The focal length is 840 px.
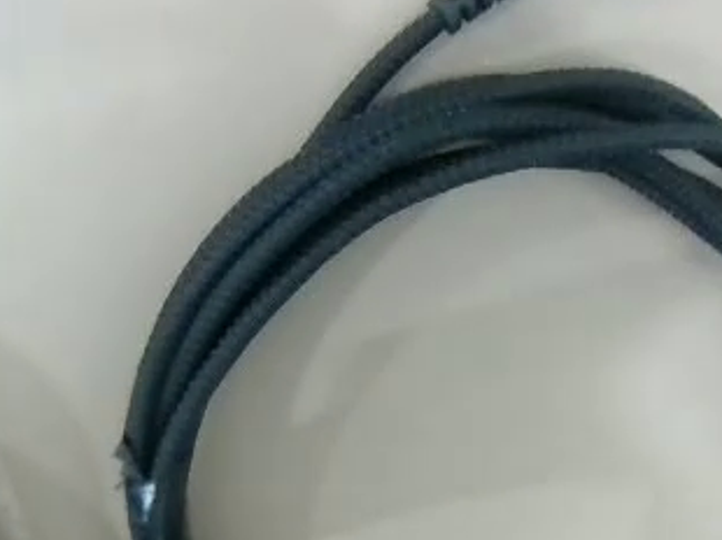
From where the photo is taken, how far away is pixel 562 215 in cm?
14.2

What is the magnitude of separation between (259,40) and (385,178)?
31 millimetres

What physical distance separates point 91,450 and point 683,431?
11.2 cm

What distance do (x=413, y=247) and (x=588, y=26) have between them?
0.05 m

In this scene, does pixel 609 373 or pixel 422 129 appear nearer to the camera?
pixel 422 129

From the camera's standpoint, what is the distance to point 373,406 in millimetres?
150

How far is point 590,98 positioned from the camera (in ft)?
0.42

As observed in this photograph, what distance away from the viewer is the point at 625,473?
154 mm

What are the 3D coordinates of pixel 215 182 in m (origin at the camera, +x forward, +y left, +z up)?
(0.140, 0.024, 0.015)

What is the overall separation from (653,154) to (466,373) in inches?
1.97

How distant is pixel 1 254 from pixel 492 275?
0.09m

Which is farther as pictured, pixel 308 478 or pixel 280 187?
pixel 308 478

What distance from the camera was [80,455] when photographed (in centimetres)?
15.1

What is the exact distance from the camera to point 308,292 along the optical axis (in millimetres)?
145

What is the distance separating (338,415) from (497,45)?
0.228ft

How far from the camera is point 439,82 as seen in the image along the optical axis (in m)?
0.14

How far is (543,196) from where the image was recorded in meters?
0.14

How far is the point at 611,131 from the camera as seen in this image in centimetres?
12.6

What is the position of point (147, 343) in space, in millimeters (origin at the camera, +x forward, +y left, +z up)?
(146, 37, -12)

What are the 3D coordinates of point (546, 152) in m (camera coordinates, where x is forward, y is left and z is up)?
(0.127, -0.028, 0.018)
